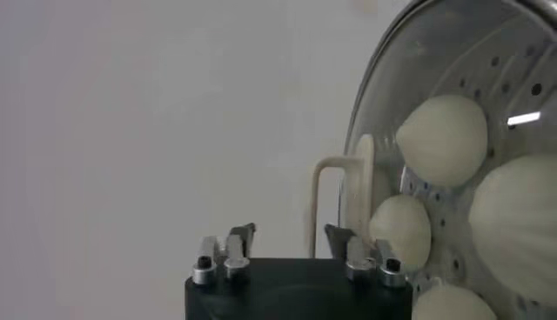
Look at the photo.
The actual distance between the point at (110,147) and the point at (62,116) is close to 103mm.
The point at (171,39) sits 533mm from the camera.
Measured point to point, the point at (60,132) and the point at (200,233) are 315mm apart.
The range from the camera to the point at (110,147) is 520mm.
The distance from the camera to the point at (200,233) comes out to 517mm.
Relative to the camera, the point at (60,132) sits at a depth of 516mm.
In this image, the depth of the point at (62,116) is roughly 517mm.
